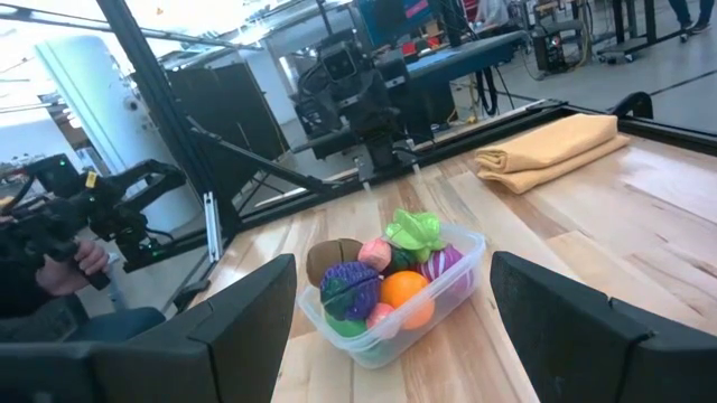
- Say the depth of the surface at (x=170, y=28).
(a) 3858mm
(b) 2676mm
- a
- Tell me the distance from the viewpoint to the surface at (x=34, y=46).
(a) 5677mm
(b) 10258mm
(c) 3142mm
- c
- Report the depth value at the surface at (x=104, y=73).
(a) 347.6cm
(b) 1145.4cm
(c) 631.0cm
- a
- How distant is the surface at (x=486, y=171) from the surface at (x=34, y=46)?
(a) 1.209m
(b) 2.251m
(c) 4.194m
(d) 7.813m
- c
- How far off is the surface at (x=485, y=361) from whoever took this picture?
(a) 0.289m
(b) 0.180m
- a
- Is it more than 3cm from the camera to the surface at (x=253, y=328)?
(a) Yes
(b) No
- a
